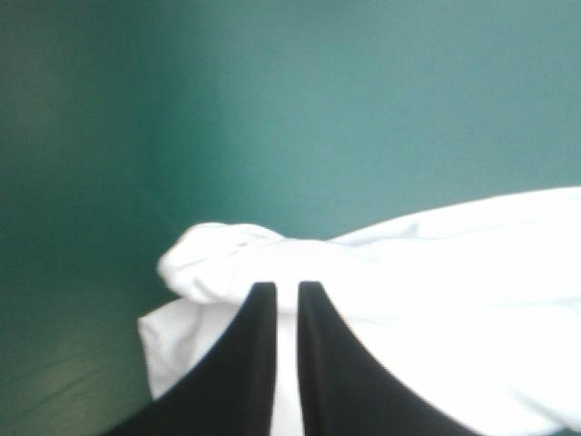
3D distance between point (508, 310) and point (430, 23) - 167 mm.
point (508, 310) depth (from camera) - 244 mm.
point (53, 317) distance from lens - 243 mm.
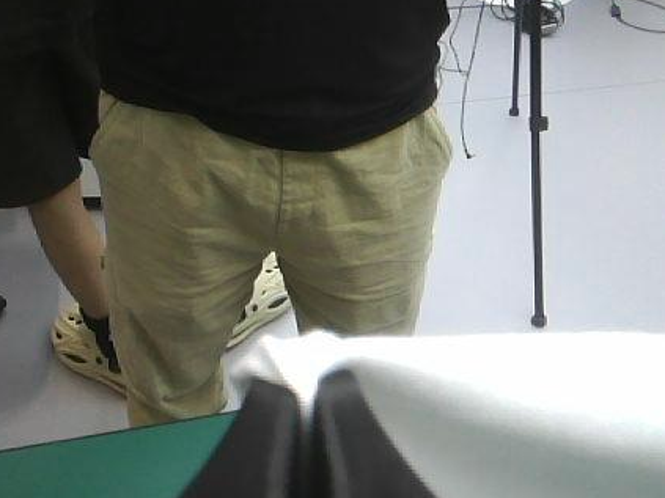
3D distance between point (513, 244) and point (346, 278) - 1223 mm.
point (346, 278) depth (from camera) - 784 mm.
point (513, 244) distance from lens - 1929 mm.
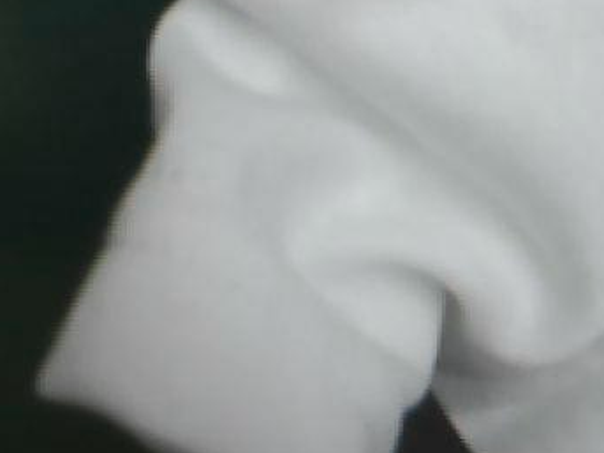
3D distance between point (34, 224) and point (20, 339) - 16 mm.
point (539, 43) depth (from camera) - 95 mm.
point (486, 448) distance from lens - 122 mm.
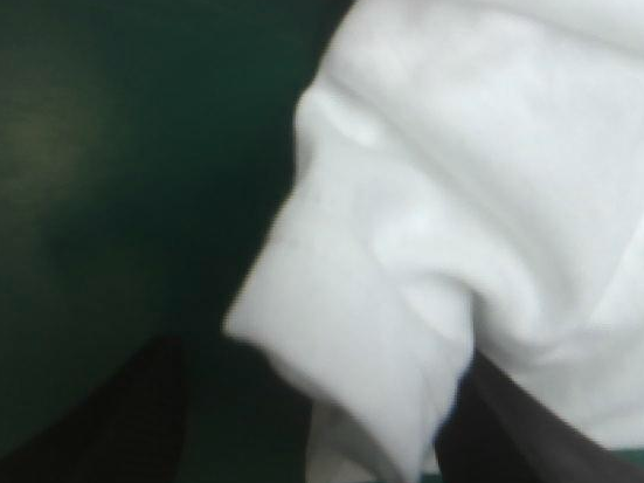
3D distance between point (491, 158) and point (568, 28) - 24 mm.
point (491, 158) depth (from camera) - 97 mm.
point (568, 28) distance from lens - 95 mm.
